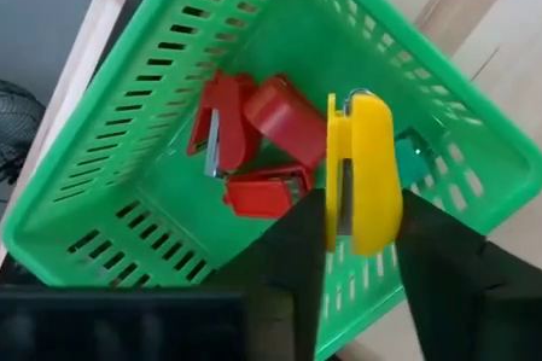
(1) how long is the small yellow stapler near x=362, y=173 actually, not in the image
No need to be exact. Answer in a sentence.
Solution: I make the small yellow stapler near x=362, y=173 about 4 cm.
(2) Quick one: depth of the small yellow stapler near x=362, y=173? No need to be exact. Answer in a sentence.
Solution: The camera is 9 cm from the small yellow stapler near x=362, y=173.
